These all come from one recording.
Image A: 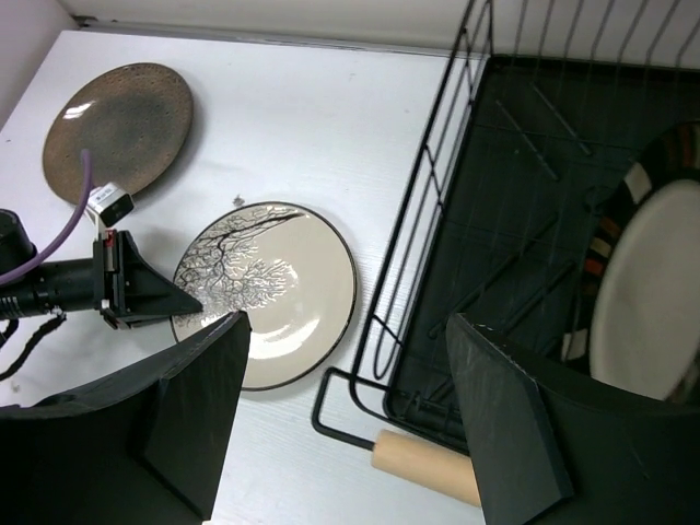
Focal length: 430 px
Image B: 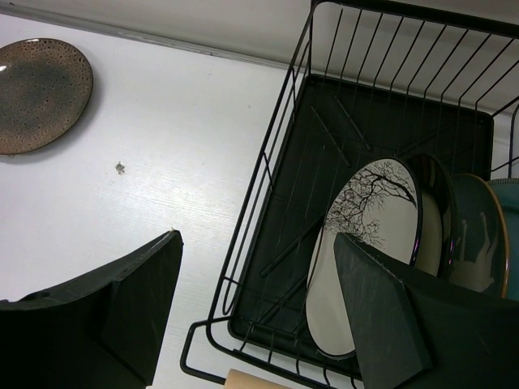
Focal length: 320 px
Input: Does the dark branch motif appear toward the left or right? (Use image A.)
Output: left
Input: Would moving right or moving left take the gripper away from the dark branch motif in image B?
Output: left
